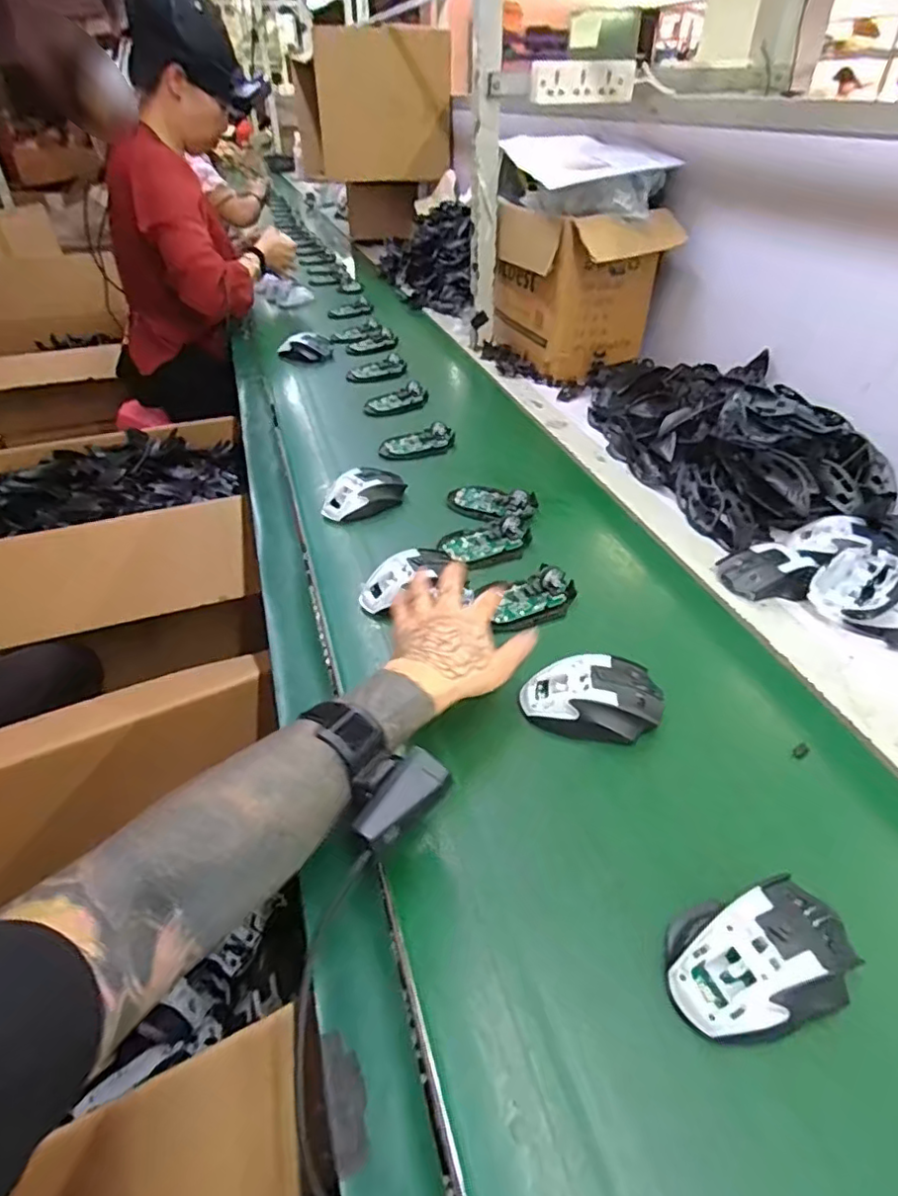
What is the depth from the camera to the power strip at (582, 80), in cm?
99.1
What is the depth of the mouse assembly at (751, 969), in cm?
37.7
